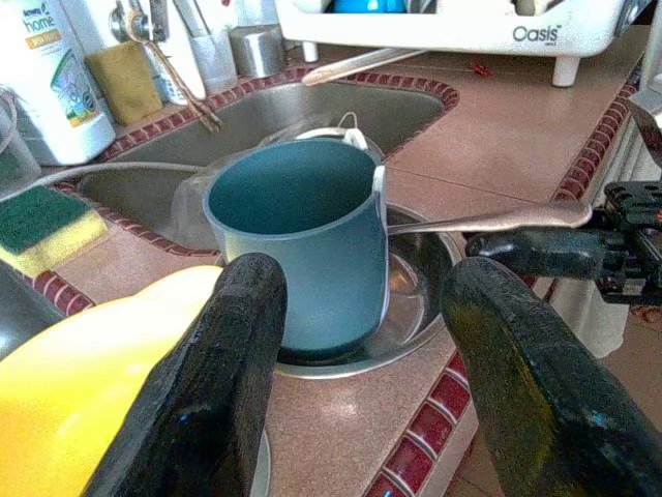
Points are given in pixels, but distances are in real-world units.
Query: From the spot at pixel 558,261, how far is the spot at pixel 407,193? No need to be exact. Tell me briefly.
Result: Around 15 cm, point to point.
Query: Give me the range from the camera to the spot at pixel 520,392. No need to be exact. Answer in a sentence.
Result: The spot at pixel 520,392 sits about 7 cm away.
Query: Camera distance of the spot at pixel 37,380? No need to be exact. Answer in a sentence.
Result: It's roughly 18 cm from the lens.
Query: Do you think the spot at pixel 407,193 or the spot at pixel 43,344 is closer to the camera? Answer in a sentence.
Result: The spot at pixel 43,344 is closest.
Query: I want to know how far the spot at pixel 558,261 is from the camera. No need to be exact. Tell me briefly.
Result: About 21 cm.
